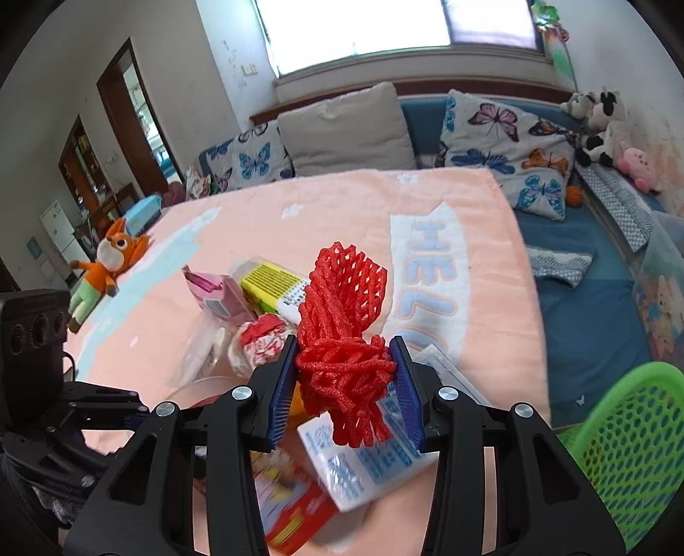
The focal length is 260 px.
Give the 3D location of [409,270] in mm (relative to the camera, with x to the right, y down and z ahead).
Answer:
(70, -5, 277)

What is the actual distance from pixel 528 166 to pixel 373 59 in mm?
1287

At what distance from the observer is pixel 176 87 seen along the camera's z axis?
120.3cm

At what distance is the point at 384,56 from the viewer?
1.287 meters

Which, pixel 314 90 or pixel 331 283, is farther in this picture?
pixel 314 90

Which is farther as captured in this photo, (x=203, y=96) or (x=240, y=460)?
(x=203, y=96)

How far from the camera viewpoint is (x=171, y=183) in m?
1.376

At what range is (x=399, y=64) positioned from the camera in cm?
129.8

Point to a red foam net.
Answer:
(342, 338)

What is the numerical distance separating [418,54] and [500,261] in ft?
5.733

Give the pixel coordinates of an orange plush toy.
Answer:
[107,270]

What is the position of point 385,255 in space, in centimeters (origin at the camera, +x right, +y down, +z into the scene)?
(4.8, -2.4, 30.4)

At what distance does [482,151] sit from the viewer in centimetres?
83.4

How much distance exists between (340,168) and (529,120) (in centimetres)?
84.8

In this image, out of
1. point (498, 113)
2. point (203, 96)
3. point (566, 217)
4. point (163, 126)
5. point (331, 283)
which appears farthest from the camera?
point (163, 126)

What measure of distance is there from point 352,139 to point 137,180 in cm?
244.1

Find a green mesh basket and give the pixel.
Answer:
(632, 441)

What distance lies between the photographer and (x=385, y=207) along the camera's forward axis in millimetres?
379

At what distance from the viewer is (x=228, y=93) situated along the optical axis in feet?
4.055

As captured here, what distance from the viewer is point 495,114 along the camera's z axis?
757 millimetres
